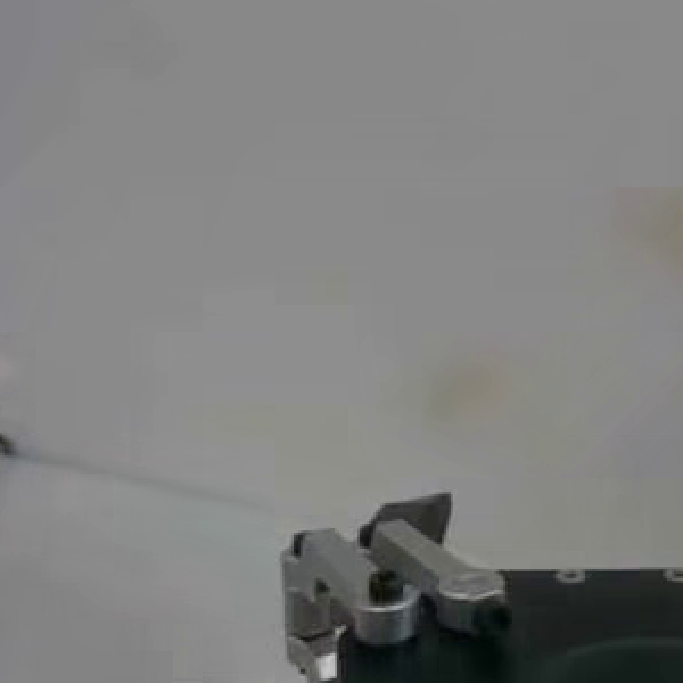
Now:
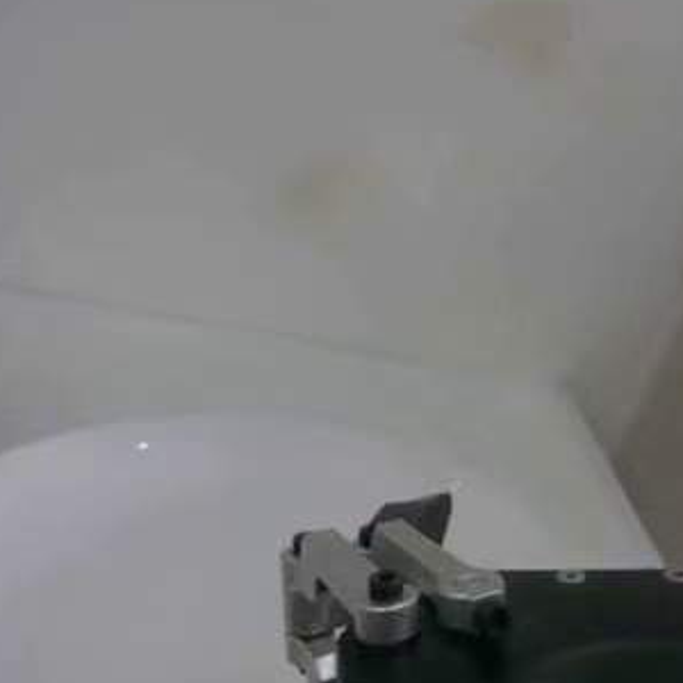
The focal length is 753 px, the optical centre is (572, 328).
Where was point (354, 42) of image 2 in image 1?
[502, 242]
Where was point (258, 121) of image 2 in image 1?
[407, 320]
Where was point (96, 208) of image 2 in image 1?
[251, 405]
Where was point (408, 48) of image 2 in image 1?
[556, 247]
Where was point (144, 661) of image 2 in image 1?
out of view
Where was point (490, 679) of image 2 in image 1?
on the gripper
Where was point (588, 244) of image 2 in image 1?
out of view
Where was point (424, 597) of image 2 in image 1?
on the gripper
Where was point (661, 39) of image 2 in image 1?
out of view
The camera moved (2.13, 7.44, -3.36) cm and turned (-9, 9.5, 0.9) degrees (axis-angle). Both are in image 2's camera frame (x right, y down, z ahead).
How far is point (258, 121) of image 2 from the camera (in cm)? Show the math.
In image 1: (407, 320)
Lens distortion: small
Corrected for the turn = (407, 320) rotated by (9, -9.5, -0.9) degrees = (265, 200)
Parallax in y = 200 - 121 = 79 px
Pixels from centre = 200 - 328 = -128 px
Depth = (focal length · move down - pixels from centre · move ahead) / parallax = (753 · 7.44 - (-128) · (-3.36)) / 79 = (5602.32 - 430.08) / 79 = 5172.24 / 79 = 65.5 cm
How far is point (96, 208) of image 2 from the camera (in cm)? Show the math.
In image 1: (251, 405)
Lens distortion: small
Corrected for the turn = (251, 405) rotated by (9, -9.5, -0.9) degrees = (93, 294)
Parallax in y = 294 - 208 = 86 px
Pixels from centre = 294 - 328 = -34 px
Depth = (focal length · move down - pixels from centre · move ahead) / parallax = (753 · 7.44 - (-34) · (-3.36)) / 86 = (5602.32 - 114.24) / 86 = 5488.08 / 86 = 63.8 cm
